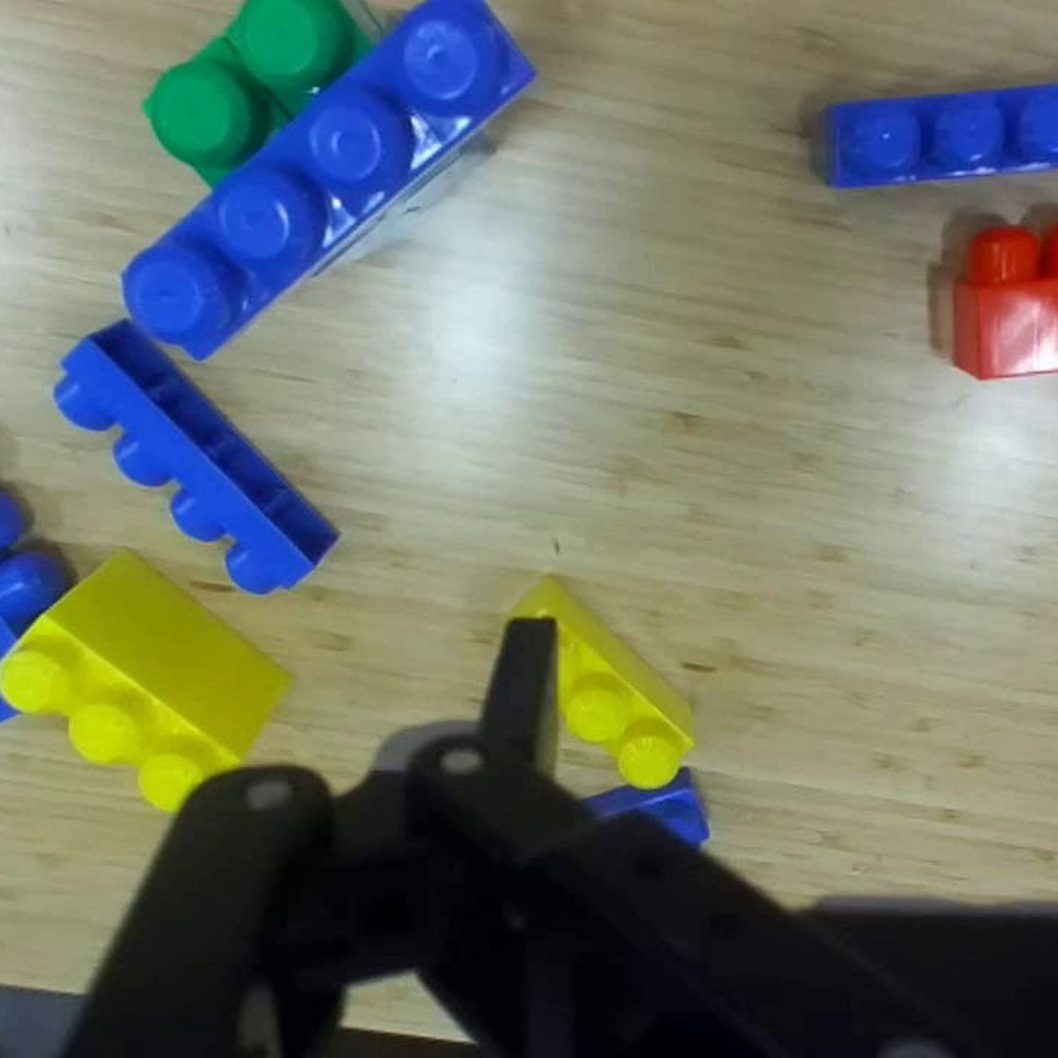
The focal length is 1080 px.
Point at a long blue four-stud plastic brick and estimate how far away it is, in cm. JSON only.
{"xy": [125, 387], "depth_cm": 42.5}
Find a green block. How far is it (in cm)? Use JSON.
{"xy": [224, 100], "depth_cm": 28.1}
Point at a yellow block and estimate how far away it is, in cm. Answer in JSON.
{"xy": [131, 663], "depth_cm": 42.1}
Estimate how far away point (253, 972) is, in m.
0.084
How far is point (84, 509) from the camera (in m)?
0.472
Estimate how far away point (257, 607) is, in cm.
48.9
